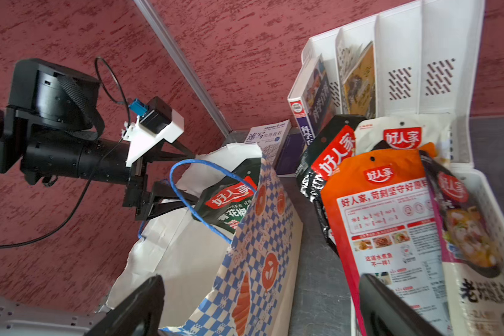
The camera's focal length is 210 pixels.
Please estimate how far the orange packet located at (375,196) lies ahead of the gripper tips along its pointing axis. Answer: 21.6 centimeters
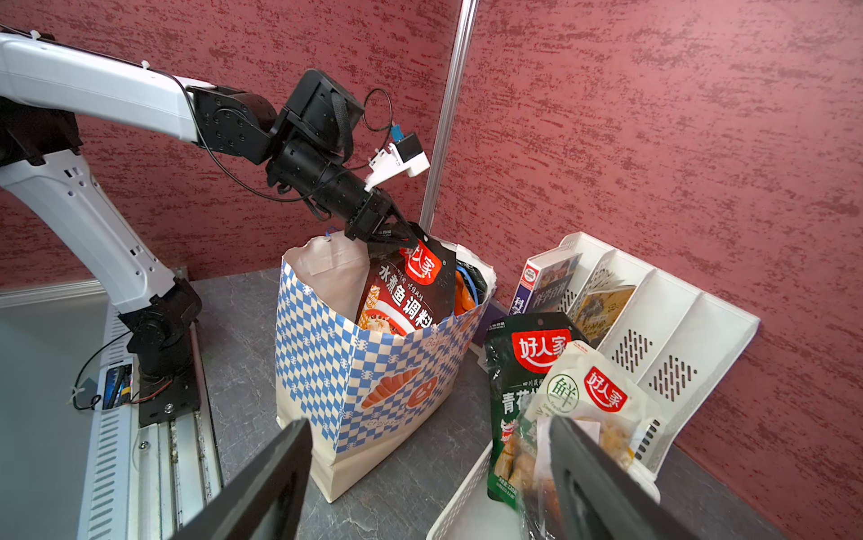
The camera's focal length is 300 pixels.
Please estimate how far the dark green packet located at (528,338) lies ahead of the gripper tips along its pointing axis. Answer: 29.7 centimeters
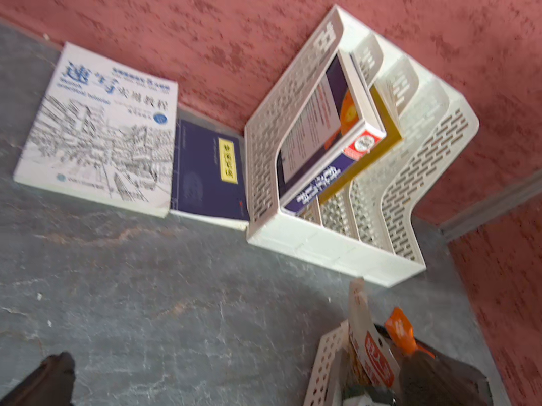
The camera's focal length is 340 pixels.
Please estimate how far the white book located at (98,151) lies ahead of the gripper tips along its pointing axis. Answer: 37.6 centimeters
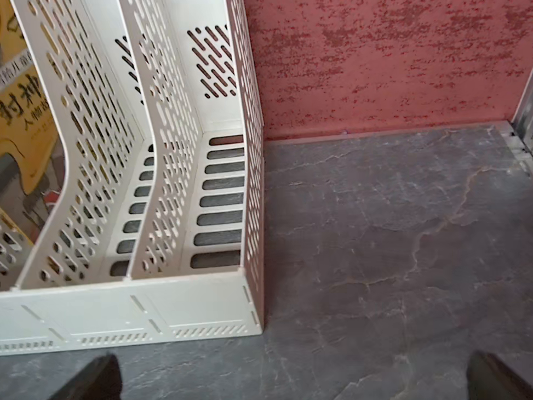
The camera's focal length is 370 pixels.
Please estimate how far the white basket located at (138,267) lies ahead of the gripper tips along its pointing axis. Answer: 14.9 centimeters
